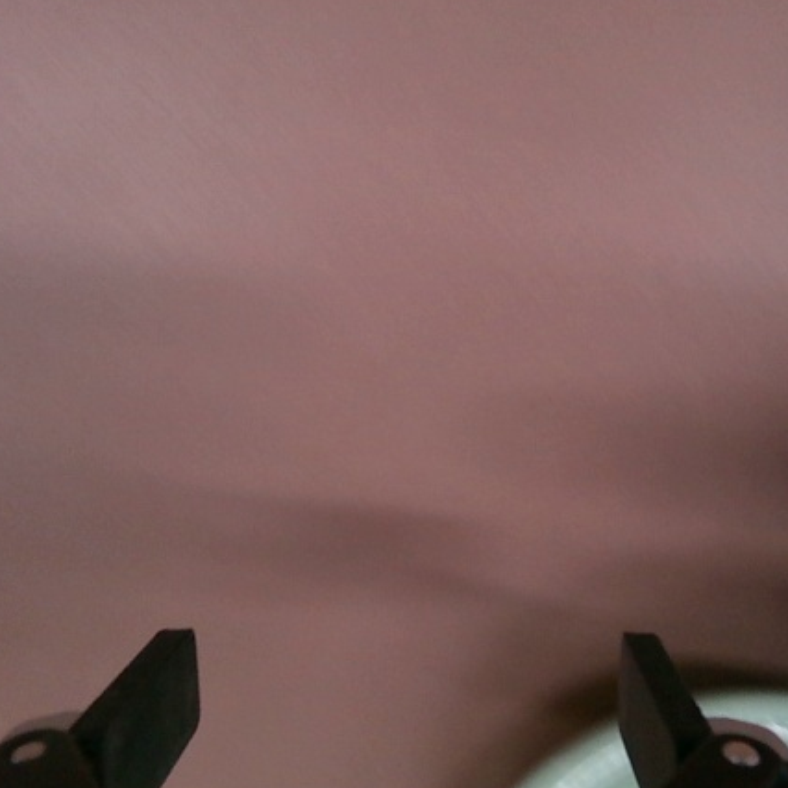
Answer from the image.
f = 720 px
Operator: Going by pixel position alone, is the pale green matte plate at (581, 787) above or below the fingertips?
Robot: In the image, the pale green matte plate at (581, 787) is below the fingertips.
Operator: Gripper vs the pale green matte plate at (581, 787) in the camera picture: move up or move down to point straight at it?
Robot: Should be down.
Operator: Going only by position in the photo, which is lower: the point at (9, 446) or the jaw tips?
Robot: In the photo, the jaw tips appear lower than the point at (9, 446).
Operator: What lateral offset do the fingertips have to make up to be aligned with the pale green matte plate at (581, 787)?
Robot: 5.4 cm to the right to line up with the pale green matte plate at (581, 787).
